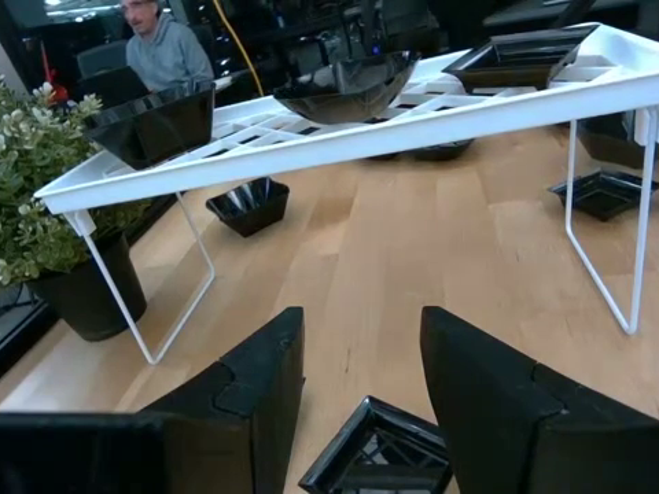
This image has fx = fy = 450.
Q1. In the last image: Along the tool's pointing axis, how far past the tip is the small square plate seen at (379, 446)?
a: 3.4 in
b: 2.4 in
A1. a

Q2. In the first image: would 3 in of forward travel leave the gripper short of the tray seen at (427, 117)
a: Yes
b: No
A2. a

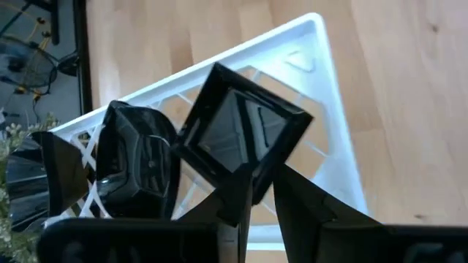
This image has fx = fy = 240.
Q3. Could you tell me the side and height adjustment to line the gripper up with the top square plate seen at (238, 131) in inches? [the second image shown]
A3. left: 0.4 in, then up: 0.3 in

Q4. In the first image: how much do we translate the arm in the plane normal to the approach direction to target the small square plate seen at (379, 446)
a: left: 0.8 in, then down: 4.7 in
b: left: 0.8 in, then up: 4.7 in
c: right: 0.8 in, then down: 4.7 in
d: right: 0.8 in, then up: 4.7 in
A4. c

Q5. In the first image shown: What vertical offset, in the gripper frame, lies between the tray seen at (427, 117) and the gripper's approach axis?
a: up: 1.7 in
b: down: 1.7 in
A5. a

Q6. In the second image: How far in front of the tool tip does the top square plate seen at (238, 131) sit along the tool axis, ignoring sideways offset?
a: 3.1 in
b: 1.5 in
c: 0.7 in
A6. b

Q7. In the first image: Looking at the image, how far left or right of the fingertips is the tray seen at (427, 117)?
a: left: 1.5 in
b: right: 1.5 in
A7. b

